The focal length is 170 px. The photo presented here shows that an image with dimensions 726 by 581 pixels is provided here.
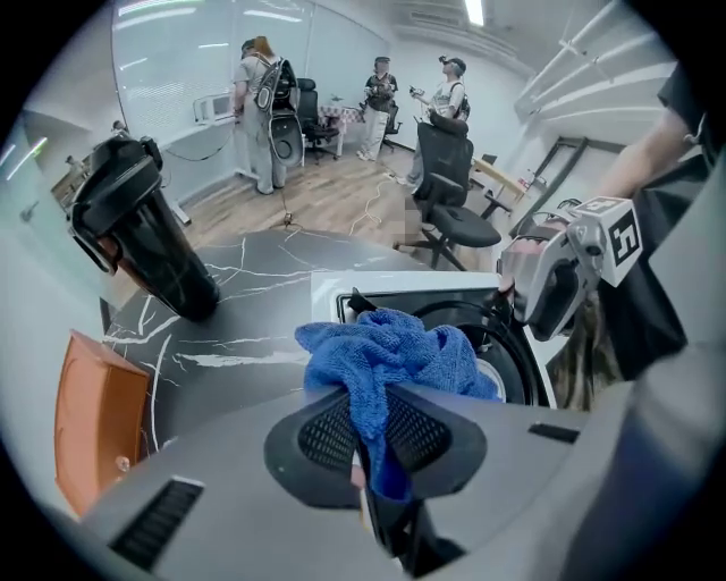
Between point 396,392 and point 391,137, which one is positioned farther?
point 391,137

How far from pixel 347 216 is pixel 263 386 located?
1548 millimetres

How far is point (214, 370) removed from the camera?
6.00 inches

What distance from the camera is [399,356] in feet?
0.331

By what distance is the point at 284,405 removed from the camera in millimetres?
68

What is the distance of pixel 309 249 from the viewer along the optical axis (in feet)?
0.886

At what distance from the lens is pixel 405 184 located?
210.5 cm

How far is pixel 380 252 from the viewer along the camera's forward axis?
296 mm

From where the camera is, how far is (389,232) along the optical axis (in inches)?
57.57

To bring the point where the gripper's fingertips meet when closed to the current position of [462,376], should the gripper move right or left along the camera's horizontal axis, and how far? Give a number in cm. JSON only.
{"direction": "right", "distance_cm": 5.6}

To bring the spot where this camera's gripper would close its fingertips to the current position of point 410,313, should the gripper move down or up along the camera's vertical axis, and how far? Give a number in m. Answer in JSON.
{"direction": "up", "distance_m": 0.036}

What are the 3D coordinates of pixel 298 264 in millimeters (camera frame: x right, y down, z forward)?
(-103, -44, 250)

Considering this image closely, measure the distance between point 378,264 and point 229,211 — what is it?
1.774 metres

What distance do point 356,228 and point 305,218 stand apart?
1.493 ft

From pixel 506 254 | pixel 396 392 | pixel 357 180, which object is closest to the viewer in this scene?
pixel 396 392

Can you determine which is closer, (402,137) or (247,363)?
(247,363)

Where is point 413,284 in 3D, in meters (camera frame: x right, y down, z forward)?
(0.047, -0.010, 0.167)

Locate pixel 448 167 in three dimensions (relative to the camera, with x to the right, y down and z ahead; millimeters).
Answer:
(596, -915, 1003)

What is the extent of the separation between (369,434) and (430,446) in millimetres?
42

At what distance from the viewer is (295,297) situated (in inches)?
8.76

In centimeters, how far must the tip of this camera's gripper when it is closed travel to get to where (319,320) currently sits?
5.8

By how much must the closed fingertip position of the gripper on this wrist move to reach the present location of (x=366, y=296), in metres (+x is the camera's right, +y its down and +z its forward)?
(-0.007, -0.051, 0.039)

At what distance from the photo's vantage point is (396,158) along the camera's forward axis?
2.711 metres

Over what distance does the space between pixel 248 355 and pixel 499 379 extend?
266 millimetres

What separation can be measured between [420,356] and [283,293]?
195mm

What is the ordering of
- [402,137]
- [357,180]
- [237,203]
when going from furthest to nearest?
[402,137], [357,180], [237,203]

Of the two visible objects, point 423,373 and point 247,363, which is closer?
point 423,373
